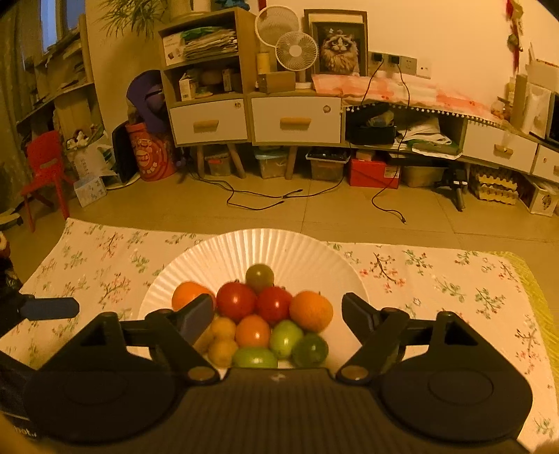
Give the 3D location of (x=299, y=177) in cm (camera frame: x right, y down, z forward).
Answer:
(9.9, -27.2, 116.5)

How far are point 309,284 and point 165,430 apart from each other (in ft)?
0.741

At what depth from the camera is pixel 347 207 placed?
978 mm

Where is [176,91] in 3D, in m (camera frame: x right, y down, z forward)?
(-0.463, -0.668, 0.990)

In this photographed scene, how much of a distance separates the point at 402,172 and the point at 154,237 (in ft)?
3.461

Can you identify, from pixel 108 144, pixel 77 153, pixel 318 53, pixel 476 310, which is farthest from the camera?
pixel 108 144

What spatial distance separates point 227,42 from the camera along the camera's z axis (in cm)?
78.3

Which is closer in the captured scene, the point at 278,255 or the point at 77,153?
the point at 278,255

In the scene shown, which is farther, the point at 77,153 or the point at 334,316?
the point at 77,153

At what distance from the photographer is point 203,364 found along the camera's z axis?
58 mm

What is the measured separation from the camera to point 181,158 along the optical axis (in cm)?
120.7

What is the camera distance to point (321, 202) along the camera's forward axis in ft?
3.307

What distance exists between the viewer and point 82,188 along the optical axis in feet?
3.713

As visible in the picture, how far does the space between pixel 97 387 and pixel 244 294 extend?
0.191 m

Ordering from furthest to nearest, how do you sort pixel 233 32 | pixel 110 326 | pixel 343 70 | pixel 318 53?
1. pixel 343 70
2. pixel 318 53
3. pixel 233 32
4. pixel 110 326

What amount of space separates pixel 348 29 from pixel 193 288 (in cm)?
122.7

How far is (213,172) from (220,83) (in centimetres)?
44.1

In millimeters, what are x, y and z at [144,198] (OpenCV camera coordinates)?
(-662, -196, 1166)

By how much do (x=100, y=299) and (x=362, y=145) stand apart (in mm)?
1003

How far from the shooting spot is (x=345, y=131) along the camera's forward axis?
946 millimetres

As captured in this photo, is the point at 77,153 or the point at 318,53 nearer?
the point at 318,53

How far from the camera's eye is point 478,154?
834mm

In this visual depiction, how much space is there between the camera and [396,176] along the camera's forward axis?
1.022 metres
